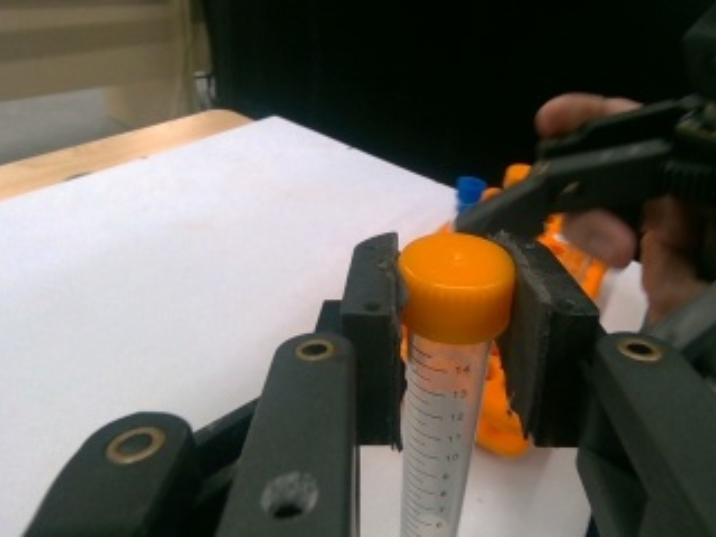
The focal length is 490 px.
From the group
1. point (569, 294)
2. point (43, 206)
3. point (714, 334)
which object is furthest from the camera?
point (43, 206)

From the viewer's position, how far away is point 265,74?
1.45 m

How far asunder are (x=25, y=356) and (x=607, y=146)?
0.34 meters

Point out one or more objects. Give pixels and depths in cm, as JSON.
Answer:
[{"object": "orange cap", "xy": [457, 287], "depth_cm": 7.5}]

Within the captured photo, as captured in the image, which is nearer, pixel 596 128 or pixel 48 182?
pixel 596 128

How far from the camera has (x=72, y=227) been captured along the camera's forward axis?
16.34 inches

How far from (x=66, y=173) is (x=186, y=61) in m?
1.40

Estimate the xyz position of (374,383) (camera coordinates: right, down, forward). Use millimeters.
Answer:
(3, 17, 71)

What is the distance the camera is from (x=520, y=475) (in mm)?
271

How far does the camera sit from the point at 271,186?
50.5 centimetres

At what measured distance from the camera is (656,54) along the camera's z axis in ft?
2.65

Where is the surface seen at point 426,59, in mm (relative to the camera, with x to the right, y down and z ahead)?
(162, -492, 1128)

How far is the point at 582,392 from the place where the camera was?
2.50 inches

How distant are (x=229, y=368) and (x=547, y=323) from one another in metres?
0.28

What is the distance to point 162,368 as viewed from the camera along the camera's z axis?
12.19 inches

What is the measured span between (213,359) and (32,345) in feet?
0.35

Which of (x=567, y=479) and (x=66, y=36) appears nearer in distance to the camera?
(x=567, y=479)

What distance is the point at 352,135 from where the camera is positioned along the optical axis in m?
1.39
